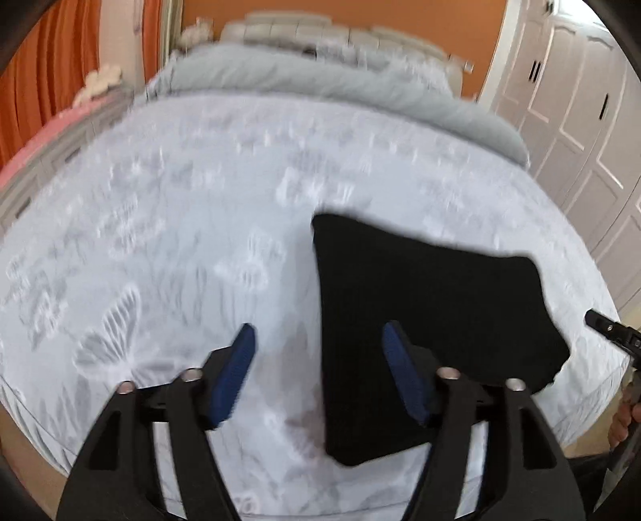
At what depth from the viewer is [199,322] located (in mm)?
207

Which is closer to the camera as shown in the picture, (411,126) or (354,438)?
(354,438)

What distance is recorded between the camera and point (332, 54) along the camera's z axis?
991 mm

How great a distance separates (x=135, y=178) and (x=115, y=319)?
0.939 feet

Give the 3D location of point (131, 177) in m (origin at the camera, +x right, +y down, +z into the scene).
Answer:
(-0.347, -0.154, 0.340)

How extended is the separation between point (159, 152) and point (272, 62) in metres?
0.679

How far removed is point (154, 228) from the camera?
0.272 m

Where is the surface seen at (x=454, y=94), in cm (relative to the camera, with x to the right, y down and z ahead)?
(101.7, -124.8, 133.4)

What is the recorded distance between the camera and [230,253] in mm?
265

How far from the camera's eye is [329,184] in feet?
1.255

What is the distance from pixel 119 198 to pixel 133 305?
224mm

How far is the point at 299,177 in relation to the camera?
0.384m

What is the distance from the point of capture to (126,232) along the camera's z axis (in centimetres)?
26.0

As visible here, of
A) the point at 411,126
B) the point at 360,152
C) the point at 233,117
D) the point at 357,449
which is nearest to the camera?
the point at 357,449

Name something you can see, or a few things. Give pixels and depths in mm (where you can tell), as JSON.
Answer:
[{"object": "pale blue butterfly sheet", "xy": [160, 249], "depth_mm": 253}, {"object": "rolled grey duvet", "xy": [320, 80], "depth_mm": 746}, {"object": "black pants", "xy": [424, 320]}]

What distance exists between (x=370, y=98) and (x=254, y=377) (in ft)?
3.078

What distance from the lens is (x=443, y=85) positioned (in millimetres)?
1086

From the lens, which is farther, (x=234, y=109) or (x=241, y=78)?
(x=241, y=78)
